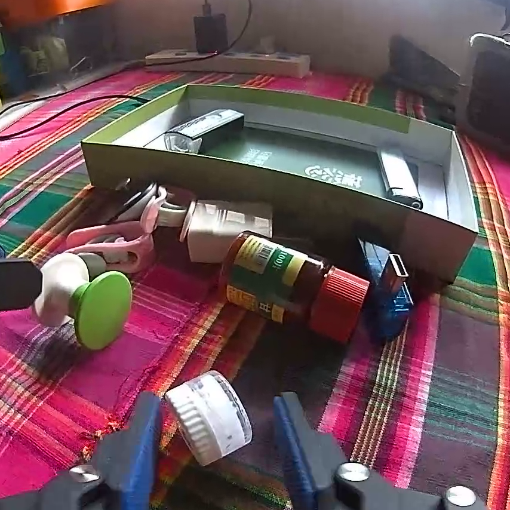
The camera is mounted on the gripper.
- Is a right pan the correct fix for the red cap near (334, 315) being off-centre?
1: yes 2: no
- 1
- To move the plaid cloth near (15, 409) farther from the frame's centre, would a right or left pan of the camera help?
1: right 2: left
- 1
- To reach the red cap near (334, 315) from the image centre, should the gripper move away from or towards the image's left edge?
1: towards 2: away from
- 2
